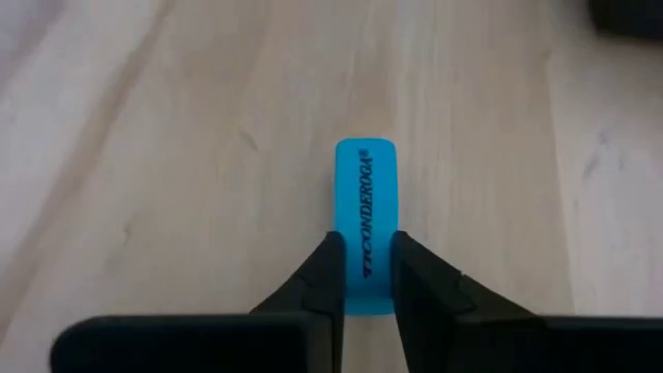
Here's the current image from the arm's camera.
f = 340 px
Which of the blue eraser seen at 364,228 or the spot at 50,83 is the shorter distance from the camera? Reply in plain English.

For the blue eraser seen at 364,228 versus the spot at 50,83, closer to the camera is the blue eraser seen at 364,228.

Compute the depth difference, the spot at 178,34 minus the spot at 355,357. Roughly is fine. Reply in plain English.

Seen from the camera, the spot at 178,34 lies further off than the spot at 355,357 by about 5 cm.

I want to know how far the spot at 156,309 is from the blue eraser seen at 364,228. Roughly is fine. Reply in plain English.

The 3D distance between the spot at 156,309 and the blue eraser seen at 364,228 comes to 7 cm.

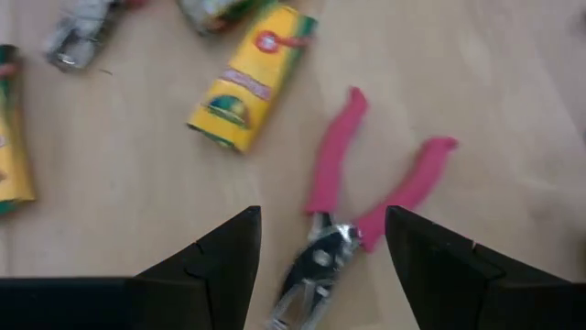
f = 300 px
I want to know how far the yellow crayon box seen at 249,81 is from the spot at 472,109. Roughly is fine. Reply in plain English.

The 3D distance between the yellow crayon box seen at 249,81 and the spot at 472,109 comes to 13 cm.

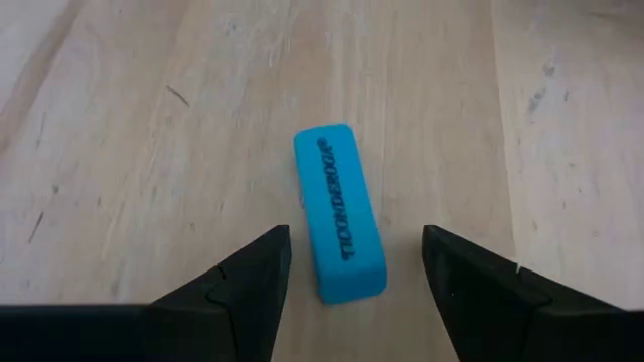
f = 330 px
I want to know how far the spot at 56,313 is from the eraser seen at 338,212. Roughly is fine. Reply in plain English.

The 3D distance between the spot at 56,313 and the eraser seen at 338,212 comes to 8 cm.

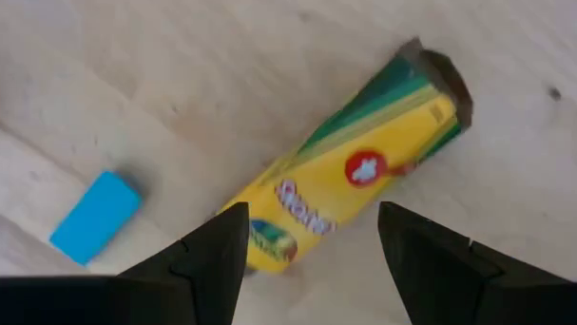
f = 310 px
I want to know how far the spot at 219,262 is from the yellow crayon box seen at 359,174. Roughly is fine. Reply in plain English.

The 3D distance between the spot at 219,262 and the yellow crayon box seen at 359,174 comes to 6 cm.

